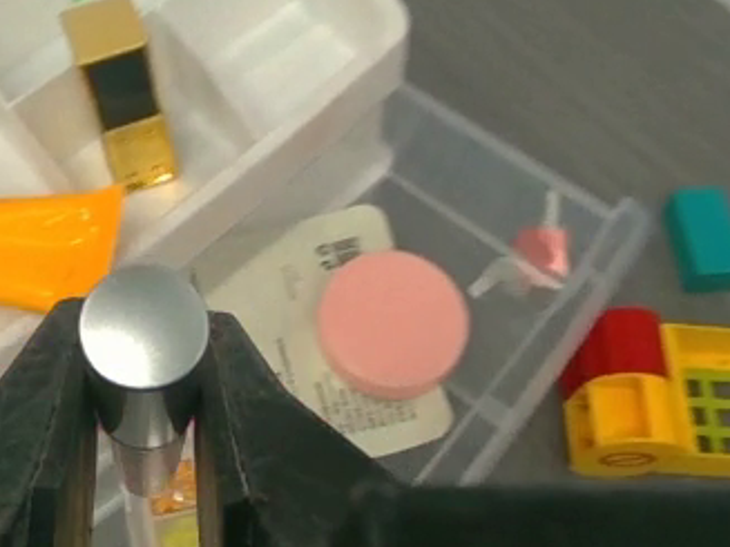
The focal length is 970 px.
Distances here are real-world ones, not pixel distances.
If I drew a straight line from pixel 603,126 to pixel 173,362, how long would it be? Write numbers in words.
Fifty-two centimetres
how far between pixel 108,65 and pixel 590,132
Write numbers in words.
Thirty-eight centimetres
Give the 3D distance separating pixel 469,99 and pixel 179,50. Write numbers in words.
Thirty-one centimetres
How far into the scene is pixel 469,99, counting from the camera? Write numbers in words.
Sixty-one centimetres
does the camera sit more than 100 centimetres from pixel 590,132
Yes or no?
No
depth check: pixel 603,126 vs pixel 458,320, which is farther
Pixel 603,126
